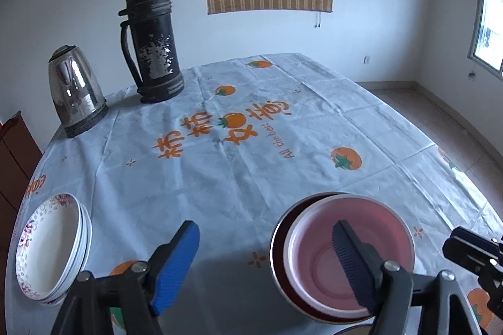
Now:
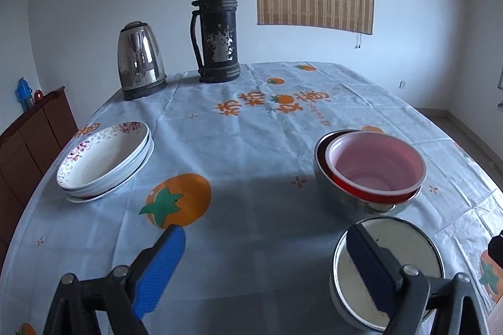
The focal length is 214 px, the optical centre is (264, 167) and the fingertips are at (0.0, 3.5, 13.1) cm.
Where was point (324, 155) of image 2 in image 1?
[282, 254]
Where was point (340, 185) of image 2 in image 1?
[299, 305]
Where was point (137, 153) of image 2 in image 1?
[79, 241]
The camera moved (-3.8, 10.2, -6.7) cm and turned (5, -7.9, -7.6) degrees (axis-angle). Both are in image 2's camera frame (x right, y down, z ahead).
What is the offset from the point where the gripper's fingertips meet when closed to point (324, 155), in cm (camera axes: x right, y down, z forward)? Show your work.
In image 1: (282, 254)
Lens distortion: small
With the camera's turn undone = (282, 254) rotated by (-5, 7.9, 7.6) degrees = (300, 282)
Shift in y = 282 − 155 = 127 px
Pixels from centre = 282 − 167 = 115 px
Depth = (focal length × move down − pixels from centre × move ahead) ÷ shift = (214 × 10.2 − 115 × (-6.7)) ÷ 127 = (2182.8 − (-770.5)) ÷ 127 = 2953.3 ÷ 127 = 23.3 cm
Right of the camera ≈ 6.8 cm
Down from the camera ≈ -1.3 cm
From the fingertips = (right, down, depth) − fingertips = (6.8, -1.3, 23.3) − (0.0, 3.5, 13.1) = (6.8, -4.8, 10.2) cm
Between the fingers? no
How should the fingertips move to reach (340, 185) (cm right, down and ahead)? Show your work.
In image 1: (299, 305)
Lens distortion: too large to triangulate
Depth by eye ≈ 18.9 cm
Right of the camera ≈ 7.1 cm
Down from the camera ≈ 1.7 cm
From the fingertips = (right, down, depth) − fingertips = (7.1, 1.7, 18.9) − (0.0, 3.5, 13.1) = (7.1, -1.8, 5.8) cm
Between the fingers? no
